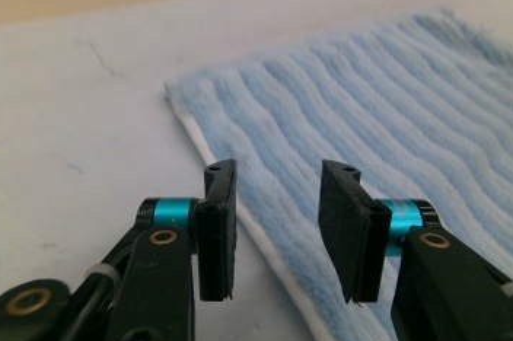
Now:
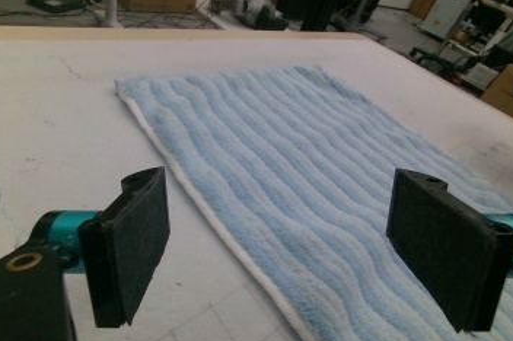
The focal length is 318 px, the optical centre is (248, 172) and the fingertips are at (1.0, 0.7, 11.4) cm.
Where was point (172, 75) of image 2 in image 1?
[244, 58]
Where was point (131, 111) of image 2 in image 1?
[191, 138]
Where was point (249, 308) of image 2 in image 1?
out of view
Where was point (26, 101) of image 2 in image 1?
[45, 129]
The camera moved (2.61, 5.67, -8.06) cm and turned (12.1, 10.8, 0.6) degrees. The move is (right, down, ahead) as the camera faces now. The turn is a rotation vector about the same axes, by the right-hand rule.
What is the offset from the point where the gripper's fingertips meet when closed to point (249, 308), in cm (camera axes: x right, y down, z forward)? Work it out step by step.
Match in image 1: out of view, so can't triangulate
Depth ~ 14.3 cm
Right of the camera = (x - centre x) * depth / focal length = (249 - 248) * 14.3 / 318 = 0.0 cm
Down from the camera = (y - centre y) * depth / focal length = (308 - 172) * 14.3 / 318 = 6.1 cm
From the fingertips = (right, down, depth) - fingertips = (0.0, 6.1, 14.3) - (1.0, 0.7, 11.4) = (-1.0, 5.4, 2.9) cm
Is that point where the fingertips would close? no
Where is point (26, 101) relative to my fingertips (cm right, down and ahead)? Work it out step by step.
Match in image 1: (45, 129)
Lens distortion: small
Without the rotation = (45, 129) rotated by (-12.1, -10.8, -0.6) degrees = (-51, 198)
Parallax in y = 198 - 101 = 97 px
Pixels from centre = 198 - 172 = 26 px
Depth = (focal length * move down - pixels from centre * move ahead) / parallax = (318 * 5.67 - 26 * (-8.06)) / 97 = (1803.06 - (-209.56)) / 97 = 2012.62 / 97 = 20.7 cm
Right of the camera ~ -14.6 cm
Down from the camera ~ -4.7 cm
From the fingertips = (right, down, depth) - fingertips = (-14.6, -4.7, 20.7) - (1.0, 0.7, 11.4) = (-15.6, -5.4, 9.3) cm
Is that point where the fingertips would close? no
